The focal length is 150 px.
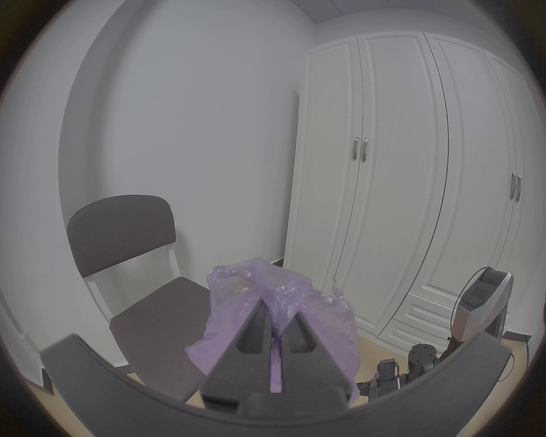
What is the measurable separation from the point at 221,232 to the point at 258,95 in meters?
0.941

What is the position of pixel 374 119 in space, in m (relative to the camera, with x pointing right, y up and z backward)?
(0.476, 0.462, -0.512)

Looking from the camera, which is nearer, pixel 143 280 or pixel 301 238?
pixel 143 280

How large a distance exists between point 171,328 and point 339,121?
1105 millimetres

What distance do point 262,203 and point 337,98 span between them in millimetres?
828

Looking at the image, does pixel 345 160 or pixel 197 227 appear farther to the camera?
pixel 197 227

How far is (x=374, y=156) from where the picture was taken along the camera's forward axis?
21.95 inches

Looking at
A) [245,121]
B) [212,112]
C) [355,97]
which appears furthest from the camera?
[245,121]

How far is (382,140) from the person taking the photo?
0.516 metres

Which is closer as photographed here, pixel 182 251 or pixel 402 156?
pixel 402 156

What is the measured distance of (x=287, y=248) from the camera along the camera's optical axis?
3.391 ft

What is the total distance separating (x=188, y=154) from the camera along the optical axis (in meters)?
0.639

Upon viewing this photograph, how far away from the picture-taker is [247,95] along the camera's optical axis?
2.463 feet

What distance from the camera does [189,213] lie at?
2.360 feet

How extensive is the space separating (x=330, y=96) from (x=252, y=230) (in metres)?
0.992

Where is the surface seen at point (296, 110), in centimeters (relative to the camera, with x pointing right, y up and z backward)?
(20.6, 93.4, -107.9)

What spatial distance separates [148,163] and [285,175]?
94.8 cm

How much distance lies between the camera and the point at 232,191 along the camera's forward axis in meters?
0.881

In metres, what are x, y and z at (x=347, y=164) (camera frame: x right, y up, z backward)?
(0.373, 0.270, -0.658)

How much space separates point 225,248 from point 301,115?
965 millimetres

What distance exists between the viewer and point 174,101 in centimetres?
50.0

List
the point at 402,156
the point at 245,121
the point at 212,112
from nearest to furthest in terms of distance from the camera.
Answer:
the point at 402,156 → the point at 212,112 → the point at 245,121

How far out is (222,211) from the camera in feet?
2.827
